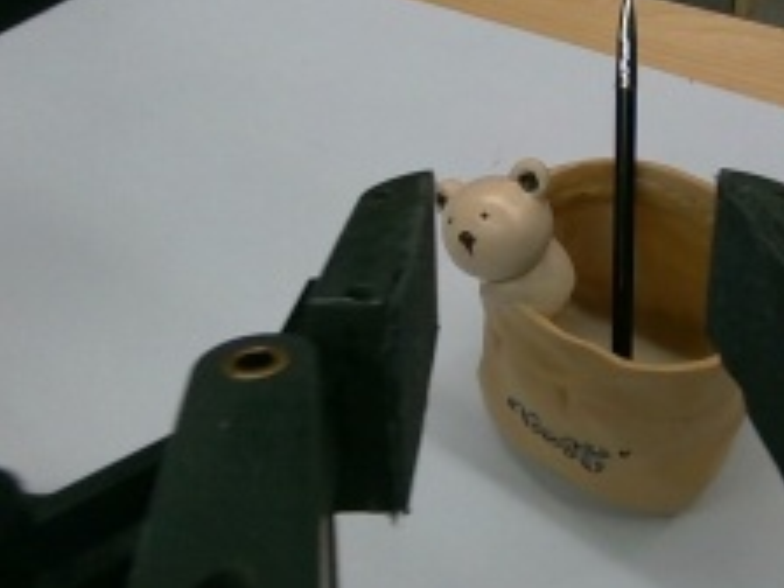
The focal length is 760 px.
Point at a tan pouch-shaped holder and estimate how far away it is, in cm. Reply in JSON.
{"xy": [621, 421], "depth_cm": 18.5}
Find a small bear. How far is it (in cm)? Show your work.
Pixel: (502, 246)
Opposite edges: (487, 176), (520, 301)
Span in pixels = √((520 − 487)² + (301 − 176)²) = 129 px
True span ≈ 3.2 cm
Distance = focal length × true span ÷ span in pixels = 760 × 3.2 ÷ 129 = 18.9 cm
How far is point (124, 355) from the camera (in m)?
0.282
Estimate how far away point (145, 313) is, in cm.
29.7
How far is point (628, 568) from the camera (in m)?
0.211
